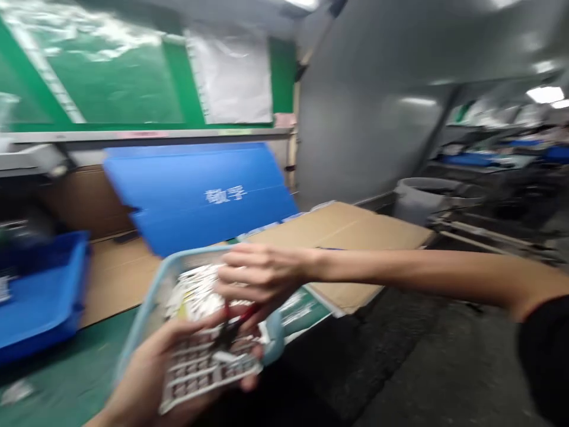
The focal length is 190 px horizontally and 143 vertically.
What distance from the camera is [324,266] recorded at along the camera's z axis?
9.56 inches

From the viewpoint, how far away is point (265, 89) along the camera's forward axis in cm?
60.9

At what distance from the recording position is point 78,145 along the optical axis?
45.2cm

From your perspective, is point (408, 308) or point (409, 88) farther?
point (409, 88)

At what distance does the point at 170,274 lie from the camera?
1.302 ft

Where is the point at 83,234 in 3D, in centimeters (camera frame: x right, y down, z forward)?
(-55.3, 7.5, 51.3)

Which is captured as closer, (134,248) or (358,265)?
(358,265)

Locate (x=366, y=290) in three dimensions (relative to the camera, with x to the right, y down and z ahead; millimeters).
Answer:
(181, 226, 424)

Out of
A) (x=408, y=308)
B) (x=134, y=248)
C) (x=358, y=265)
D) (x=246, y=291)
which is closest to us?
(x=246, y=291)

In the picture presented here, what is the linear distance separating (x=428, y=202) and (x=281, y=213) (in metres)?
1.482

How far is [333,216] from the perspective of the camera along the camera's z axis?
0.720 metres

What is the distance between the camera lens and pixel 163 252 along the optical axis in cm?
52.2

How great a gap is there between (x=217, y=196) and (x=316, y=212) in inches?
14.77

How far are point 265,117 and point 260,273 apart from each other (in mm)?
694

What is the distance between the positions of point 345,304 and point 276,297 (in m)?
0.241

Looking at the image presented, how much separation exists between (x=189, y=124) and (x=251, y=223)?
434 mm

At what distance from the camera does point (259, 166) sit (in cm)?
68.9

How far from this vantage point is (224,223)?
59.5cm

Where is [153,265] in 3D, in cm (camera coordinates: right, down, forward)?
(-34.8, 18.3, 49.9)

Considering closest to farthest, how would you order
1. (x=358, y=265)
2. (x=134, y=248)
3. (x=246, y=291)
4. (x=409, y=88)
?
(x=246, y=291), (x=358, y=265), (x=134, y=248), (x=409, y=88)

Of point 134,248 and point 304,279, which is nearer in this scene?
point 304,279

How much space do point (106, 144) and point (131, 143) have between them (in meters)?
0.054

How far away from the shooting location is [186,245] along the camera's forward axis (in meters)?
0.545
